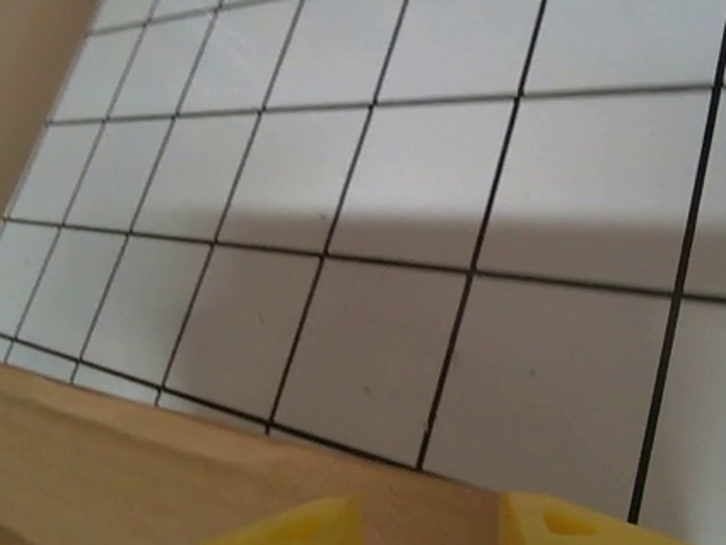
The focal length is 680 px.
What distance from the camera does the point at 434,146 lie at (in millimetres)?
378

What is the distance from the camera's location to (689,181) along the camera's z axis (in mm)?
286

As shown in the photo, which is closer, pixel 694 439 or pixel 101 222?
pixel 694 439

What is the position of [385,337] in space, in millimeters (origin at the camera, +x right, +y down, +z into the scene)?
(12, 34, 352)

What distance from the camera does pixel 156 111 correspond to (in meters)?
0.563

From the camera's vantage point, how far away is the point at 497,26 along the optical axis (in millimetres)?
382

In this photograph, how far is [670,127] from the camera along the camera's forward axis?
299 mm

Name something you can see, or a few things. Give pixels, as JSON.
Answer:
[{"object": "box", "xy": [110, 462]}]

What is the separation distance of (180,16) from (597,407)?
496 millimetres

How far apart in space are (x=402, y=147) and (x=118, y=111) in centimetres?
31.8

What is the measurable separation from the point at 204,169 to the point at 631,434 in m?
0.351

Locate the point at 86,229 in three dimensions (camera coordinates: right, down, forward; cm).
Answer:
(-22.2, -3.4, 56.2)

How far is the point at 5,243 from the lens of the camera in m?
0.633

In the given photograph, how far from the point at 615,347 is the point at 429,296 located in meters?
0.100

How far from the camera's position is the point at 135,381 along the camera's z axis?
1.500 ft

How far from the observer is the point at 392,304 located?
1.170ft

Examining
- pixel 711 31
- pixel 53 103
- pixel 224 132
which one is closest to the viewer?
pixel 711 31

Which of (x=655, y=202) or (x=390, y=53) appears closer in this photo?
(x=655, y=202)
